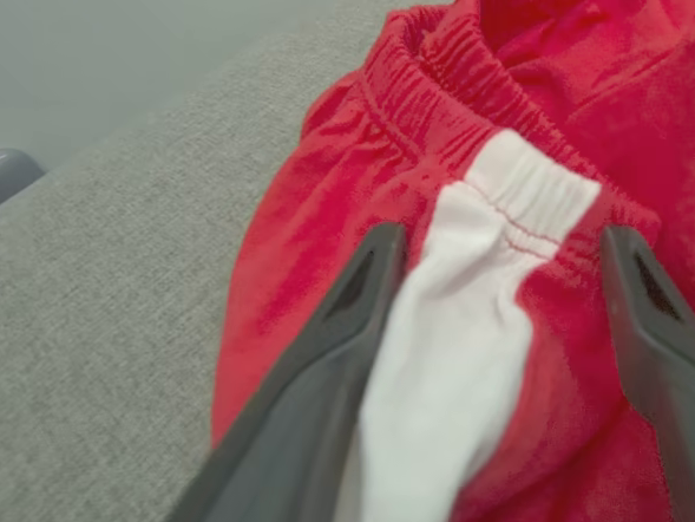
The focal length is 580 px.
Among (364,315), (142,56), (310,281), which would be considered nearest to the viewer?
(364,315)

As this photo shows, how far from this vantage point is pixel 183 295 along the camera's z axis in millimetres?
170

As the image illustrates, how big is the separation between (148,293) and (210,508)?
0.12 metres

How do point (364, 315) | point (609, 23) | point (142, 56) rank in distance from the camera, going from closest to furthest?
point (364, 315) → point (609, 23) → point (142, 56)

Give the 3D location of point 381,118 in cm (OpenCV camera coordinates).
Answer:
(0.8, -3.4, 13.8)

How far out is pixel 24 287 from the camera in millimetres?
193

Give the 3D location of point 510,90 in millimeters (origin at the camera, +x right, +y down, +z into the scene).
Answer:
(37, -39, 125)

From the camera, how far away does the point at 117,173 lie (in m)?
0.22

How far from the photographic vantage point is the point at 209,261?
0.18m

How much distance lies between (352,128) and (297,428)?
88mm

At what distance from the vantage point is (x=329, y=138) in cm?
14.5

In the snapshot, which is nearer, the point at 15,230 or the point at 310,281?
the point at 310,281

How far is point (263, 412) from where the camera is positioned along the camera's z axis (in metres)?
0.07

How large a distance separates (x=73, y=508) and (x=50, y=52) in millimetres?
421

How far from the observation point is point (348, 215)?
0.13 metres

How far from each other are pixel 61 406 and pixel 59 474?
0.02 m

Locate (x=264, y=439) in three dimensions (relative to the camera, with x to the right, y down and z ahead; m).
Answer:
(-0.009, 0.020, 0.071)

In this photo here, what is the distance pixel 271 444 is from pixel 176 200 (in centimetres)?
14.2

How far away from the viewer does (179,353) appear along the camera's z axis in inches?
6.22

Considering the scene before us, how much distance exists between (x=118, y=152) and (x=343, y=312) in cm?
17.2

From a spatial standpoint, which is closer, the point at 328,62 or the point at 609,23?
the point at 609,23

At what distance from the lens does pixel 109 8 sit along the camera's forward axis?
0.47 m
